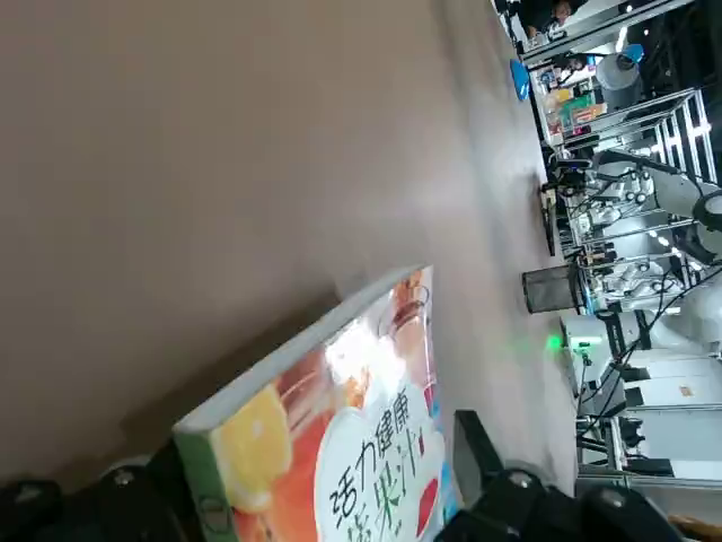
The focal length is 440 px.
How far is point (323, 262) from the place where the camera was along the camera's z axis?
0.241 m

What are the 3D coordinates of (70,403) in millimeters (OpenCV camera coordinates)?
(-80, 35, 119)

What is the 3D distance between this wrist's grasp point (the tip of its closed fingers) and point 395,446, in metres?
0.072

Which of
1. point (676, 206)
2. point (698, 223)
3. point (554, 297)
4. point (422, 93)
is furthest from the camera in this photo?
point (676, 206)

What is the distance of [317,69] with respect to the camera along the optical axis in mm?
276

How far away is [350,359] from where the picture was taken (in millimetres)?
177

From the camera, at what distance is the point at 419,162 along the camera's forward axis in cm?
41.7

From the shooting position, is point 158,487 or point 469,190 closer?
point 158,487

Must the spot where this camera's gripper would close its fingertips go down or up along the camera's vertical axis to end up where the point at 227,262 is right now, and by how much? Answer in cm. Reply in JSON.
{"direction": "up", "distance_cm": 5.7}

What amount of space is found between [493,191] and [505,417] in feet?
1.219

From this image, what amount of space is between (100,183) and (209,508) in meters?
0.103

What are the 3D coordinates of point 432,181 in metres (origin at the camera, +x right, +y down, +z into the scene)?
(0.070, -0.097, 0.442)

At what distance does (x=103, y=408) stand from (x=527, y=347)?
2.319 feet

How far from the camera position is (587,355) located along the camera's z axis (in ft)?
4.097

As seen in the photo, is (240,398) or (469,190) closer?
(240,398)

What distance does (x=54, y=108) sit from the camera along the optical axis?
5.09 inches

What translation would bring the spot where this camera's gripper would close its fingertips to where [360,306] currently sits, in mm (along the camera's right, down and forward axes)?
(7, -38, 38)

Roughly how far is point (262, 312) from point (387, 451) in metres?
0.089

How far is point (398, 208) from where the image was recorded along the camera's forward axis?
1.149 feet

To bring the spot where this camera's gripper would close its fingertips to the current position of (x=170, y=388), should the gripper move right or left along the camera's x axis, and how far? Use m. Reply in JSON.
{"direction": "left", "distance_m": 0.056}

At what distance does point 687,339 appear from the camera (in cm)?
114.8

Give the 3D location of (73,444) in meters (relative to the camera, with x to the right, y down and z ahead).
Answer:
(-0.078, 0.045, 0.117)

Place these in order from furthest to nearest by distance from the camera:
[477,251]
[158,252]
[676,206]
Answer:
[676,206]
[477,251]
[158,252]

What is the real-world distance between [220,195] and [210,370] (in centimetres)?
7.2

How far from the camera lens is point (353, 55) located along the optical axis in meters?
0.327

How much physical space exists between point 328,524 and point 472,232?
0.440 m

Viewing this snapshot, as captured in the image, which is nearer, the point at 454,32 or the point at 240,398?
the point at 240,398
